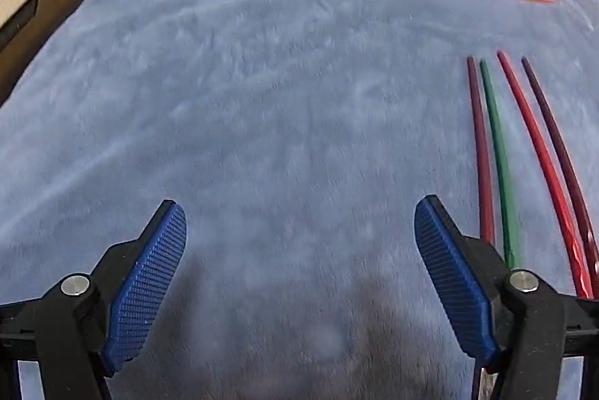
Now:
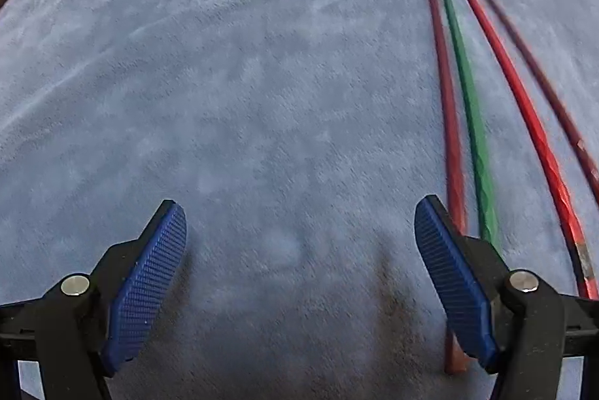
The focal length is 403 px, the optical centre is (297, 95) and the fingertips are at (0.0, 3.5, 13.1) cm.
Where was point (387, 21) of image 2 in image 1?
[428, 107]
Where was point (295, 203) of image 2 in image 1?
[339, 300]
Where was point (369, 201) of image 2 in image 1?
[407, 296]
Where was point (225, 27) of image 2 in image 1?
[268, 109]
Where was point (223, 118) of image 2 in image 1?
[269, 210]
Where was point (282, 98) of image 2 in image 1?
[327, 192]
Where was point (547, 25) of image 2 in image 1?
[579, 103]
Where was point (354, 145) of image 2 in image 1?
[395, 241]
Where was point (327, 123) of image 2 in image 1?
[370, 218]
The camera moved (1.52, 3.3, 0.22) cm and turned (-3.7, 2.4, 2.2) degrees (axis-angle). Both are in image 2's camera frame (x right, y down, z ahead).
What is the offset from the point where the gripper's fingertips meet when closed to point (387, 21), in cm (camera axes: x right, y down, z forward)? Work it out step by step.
Match in image 1: (428, 107)
Lens distortion: small
Without the rotation = (428, 107) rotated by (3.7, -2.4, -2.2) degrees = (410, 76)
Parallax in y = 76 - 21 = 55 px
Pixels from centre = 76 - 95 = -19 px
Depth = (focal length * move down - pixels from centre * move ahead) / parallax = (403 * 3.3 - (-19) * 0.22) / 55 = (1329.9 - (-4.18)) / 55 = 1334.08 / 55 = 24.3 cm
Right of the camera = (x - centre x) * depth / focal length = (387 - 297) * 24.3 / 403 = 5.4 cm
Down from the camera = (y - centre y) * depth / focal length = (21 - 95) * 24.3 / 403 = -4.5 cm
Offset = (right, down, depth) - fingertips = (5.4, -4.5, 24.3) - (0.0, 3.5, 13.1) = (5.4, -8.0, 11.2) cm
Between the fingers? no
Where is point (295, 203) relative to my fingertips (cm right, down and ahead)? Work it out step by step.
Match in image 1: (339, 300)
Lens distortion: too large to triangulate
Depth ~ 16.2 cm
Right of the camera ~ -0.1 cm
Down from the camera ~ 4.5 cm
Offset = (right, down, depth) - fingertips = (-0.1, 4.5, 16.2) - (0.0, 3.5, 13.1) = (-0.1, 1.0, 3.1) cm
Between the fingers? no
